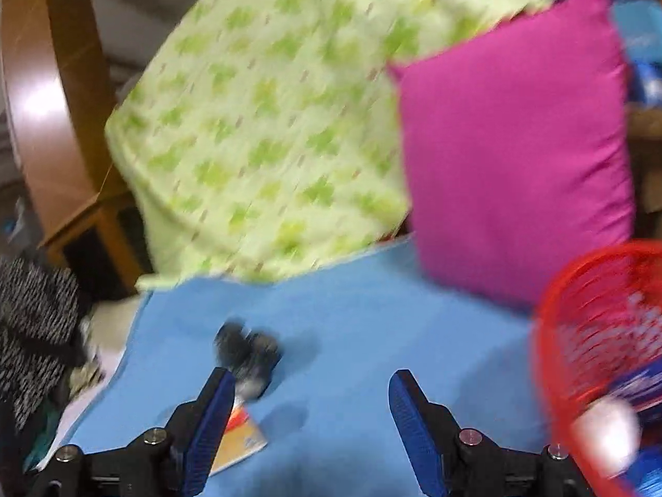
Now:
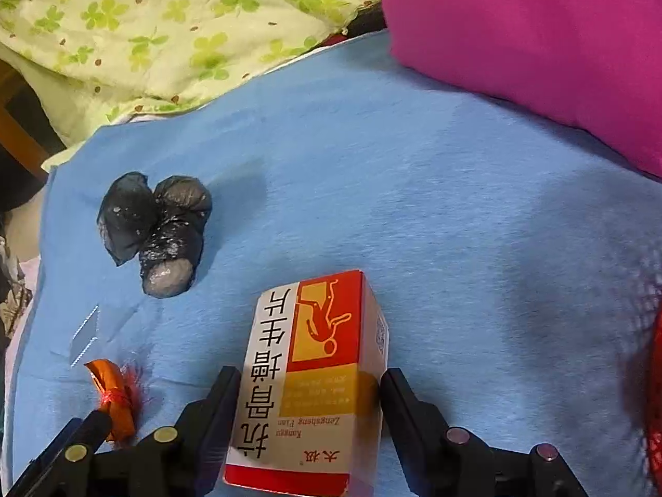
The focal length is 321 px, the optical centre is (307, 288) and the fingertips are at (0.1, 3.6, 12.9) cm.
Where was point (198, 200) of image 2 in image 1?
[275, 348]
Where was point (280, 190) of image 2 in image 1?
[326, 351]
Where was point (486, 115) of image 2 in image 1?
[467, 305]
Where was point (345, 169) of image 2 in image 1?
[370, 341]
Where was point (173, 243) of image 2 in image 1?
[257, 369]
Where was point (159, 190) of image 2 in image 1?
[252, 335]
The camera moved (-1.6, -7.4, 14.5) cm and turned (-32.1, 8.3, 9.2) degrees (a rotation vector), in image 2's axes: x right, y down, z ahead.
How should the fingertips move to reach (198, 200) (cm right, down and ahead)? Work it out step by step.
In image 1: (275, 348)
Lens distortion: too large to triangulate
Depth by eye ≈ 27.0 cm
Right of the camera ≈ -9.8 cm
Down from the camera ≈ -8.0 cm
Offset = (right, down, depth) − fingertips = (-9.8, -8.0, 27.0) − (0.1, 3.6, 12.9) = (-9.9, -11.6, 14.1) cm
Between the fingers? no
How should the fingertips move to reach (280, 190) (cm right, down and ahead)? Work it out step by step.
In image 1: (326, 351)
Lens distortion: too large to triangulate
Depth by eye ≈ 26.4 cm
Right of the camera ≈ -2.3 cm
Down from the camera ≈ -8.4 cm
Offset = (right, down, depth) − fingertips = (-2.3, -8.4, 26.4) − (0.1, 3.6, 12.9) = (-2.4, -12.0, 13.5) cm
Between the fingers? no
